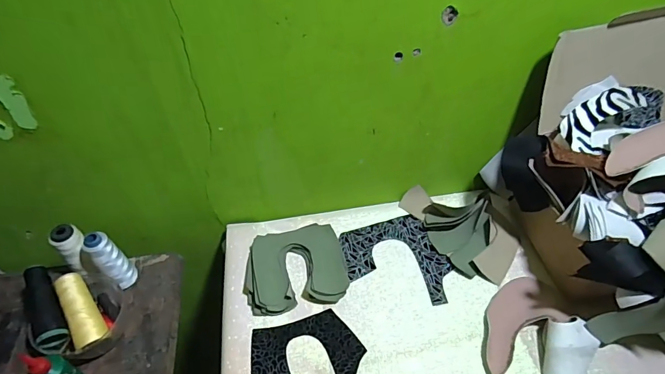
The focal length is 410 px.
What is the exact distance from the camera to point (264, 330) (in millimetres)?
585

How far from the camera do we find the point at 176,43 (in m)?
0.495

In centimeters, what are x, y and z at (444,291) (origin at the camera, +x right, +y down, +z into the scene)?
(17.5, 16.4, 62.4)

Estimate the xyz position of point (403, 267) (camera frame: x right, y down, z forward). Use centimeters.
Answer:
(11.7, 13.4, 65.9)

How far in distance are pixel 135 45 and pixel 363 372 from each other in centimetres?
50.6

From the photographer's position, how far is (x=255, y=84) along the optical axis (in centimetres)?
55.0

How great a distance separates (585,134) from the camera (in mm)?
563

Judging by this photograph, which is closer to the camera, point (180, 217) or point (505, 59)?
point (505, 59)

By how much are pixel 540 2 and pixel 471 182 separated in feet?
1.034

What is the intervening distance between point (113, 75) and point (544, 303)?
0.679 meters

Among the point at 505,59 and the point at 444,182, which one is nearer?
the point at 505,59

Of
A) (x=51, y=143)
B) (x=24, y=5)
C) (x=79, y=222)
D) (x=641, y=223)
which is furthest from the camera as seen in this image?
(x=79, y=222)

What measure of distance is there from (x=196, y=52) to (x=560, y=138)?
50.6cm

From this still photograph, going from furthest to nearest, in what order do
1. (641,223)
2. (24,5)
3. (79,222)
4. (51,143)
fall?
(79,222)
(51,143)
(641,223)
(24,5)

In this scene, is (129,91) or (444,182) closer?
(129,91)

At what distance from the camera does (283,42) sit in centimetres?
51.6

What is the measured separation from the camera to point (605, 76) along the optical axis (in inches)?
23.22

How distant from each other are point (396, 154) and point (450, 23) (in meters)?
0.214

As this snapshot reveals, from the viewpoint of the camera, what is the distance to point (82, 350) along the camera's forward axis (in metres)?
0.534

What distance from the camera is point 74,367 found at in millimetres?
526

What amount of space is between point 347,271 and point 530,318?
27.5cm

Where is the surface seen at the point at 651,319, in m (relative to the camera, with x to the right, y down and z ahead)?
(0.398, 0.165, 0.494)

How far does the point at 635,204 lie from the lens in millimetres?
499
